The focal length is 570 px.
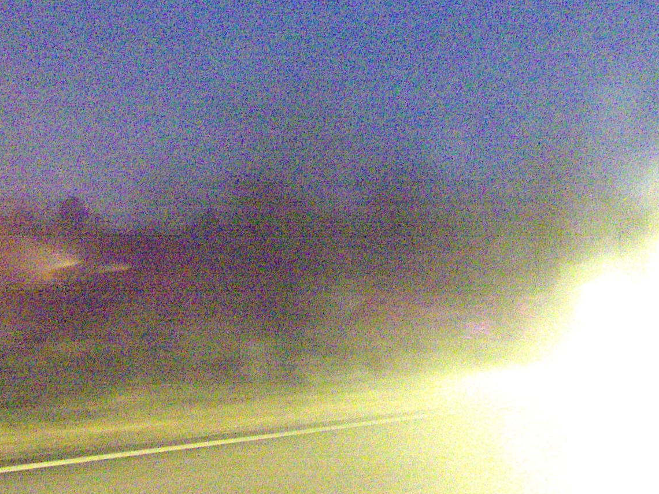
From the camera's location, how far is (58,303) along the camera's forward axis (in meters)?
8.90

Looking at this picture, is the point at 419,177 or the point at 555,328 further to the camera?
the point at 555,328

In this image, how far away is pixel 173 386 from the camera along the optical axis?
7910 millimetres

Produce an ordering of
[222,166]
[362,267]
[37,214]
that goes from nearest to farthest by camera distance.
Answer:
[37,214], [222,166], [362,267]

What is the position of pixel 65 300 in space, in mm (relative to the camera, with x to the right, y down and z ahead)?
(-4026, 780, 8466)

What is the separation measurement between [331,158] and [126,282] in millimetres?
4455

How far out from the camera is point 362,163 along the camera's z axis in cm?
1193

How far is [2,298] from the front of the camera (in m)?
7.93

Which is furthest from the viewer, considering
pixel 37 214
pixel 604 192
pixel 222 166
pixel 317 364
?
pixel 604 192

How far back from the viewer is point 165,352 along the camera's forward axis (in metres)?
8.65

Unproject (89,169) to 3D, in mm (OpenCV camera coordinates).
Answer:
(-3482, -1081, 8200)

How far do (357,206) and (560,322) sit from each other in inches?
258

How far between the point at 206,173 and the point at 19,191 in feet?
9.65

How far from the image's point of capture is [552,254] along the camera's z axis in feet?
48.9

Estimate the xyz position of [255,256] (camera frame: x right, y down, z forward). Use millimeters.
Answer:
(-1360, 177, 10358)

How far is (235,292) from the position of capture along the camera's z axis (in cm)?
982

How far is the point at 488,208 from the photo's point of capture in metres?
13.3

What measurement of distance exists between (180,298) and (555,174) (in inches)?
428

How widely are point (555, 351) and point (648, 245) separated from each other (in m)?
7.05

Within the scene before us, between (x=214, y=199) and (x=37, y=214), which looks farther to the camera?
(x=214, y=199)

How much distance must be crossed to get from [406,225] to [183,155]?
15.7ft

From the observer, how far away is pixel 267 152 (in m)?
10.9
